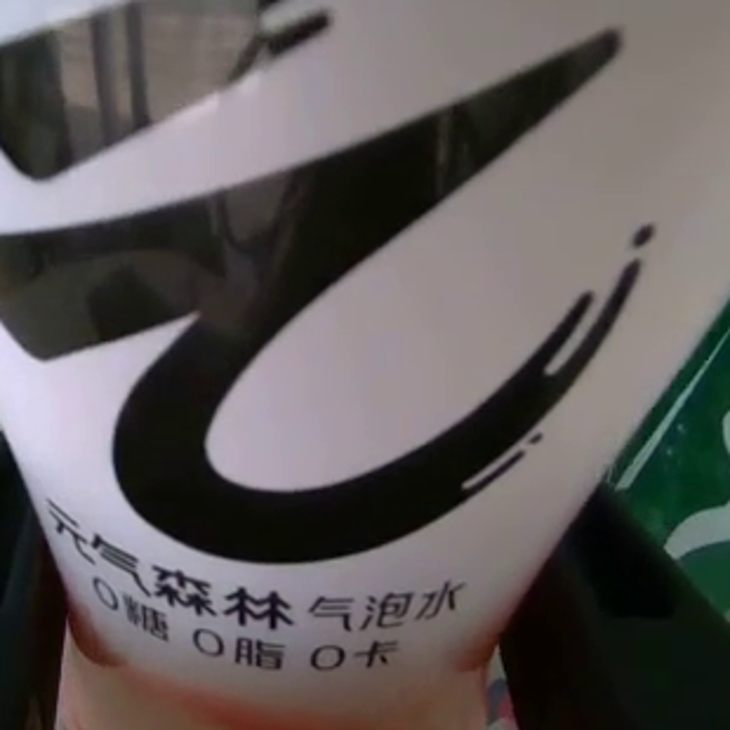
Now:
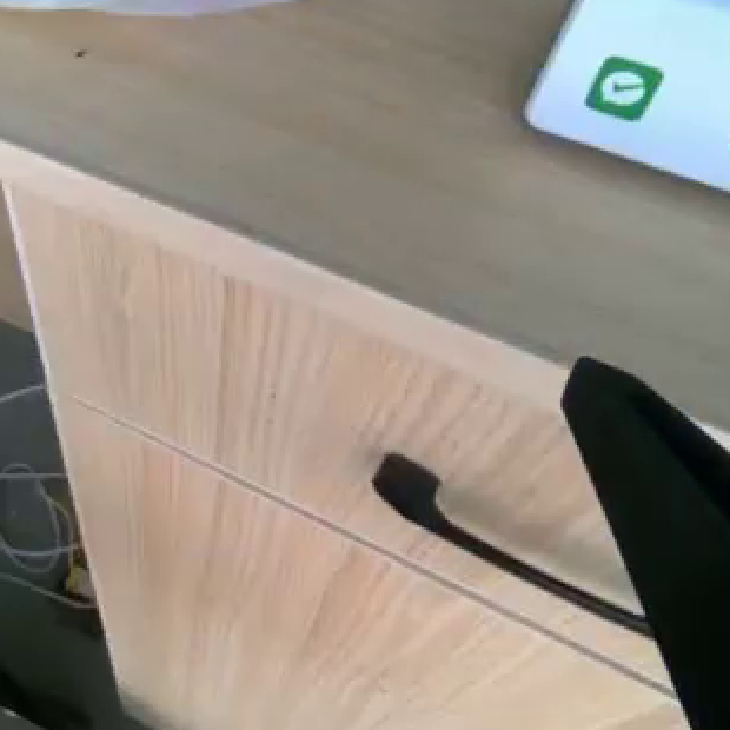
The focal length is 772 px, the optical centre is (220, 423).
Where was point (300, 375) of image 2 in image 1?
out of view
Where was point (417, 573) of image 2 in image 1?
out of view
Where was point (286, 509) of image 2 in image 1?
out of view
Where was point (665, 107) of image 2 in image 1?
out of view
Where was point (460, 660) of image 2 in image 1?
out of view
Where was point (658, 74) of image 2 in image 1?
out of view
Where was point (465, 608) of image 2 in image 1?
out of view
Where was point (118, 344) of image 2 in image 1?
out of view
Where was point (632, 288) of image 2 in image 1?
out of view
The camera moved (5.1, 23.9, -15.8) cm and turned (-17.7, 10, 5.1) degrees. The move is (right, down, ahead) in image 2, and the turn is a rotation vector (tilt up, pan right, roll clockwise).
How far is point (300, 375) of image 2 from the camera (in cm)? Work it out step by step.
In image 1: out of view, so can't triangulate
Depth by eye ~ 29.3 cm
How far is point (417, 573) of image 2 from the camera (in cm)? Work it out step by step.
In image 1: out of view, so can't triangulate
Depth by eye ~ 37.7 cm
